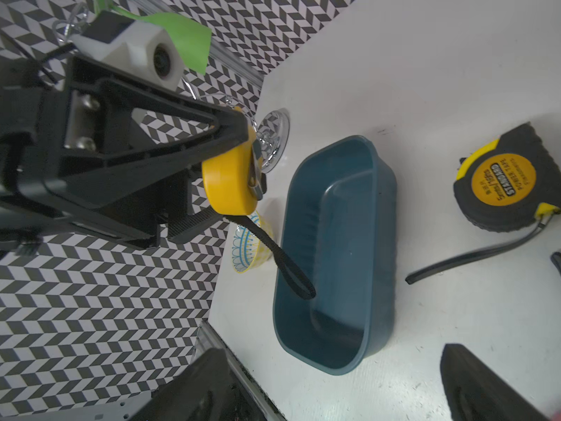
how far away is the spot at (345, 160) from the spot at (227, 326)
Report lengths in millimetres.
454
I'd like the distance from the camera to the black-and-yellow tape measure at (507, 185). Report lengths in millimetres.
156
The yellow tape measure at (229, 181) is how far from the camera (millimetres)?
140
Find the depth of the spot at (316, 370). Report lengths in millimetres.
310
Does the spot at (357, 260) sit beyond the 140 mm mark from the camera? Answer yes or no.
yes
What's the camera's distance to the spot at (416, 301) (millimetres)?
223
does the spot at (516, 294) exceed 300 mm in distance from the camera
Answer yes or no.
no
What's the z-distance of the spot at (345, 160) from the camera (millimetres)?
316
